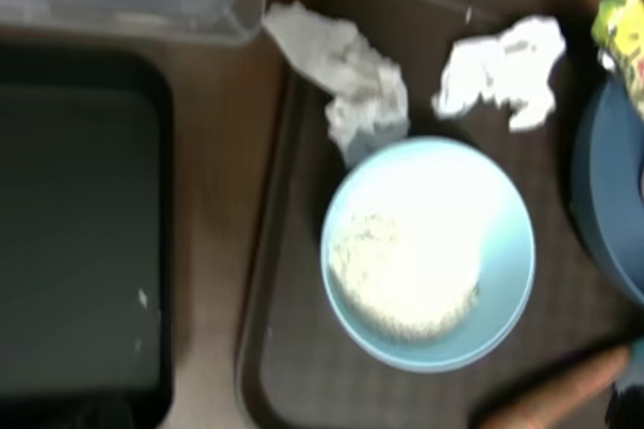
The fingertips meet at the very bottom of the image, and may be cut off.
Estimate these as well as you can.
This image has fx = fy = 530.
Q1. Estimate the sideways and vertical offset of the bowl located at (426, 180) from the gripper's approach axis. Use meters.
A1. right 0.033, down 0.034

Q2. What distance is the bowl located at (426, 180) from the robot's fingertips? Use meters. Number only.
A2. 0.212

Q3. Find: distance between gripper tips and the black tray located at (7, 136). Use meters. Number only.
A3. 0.263

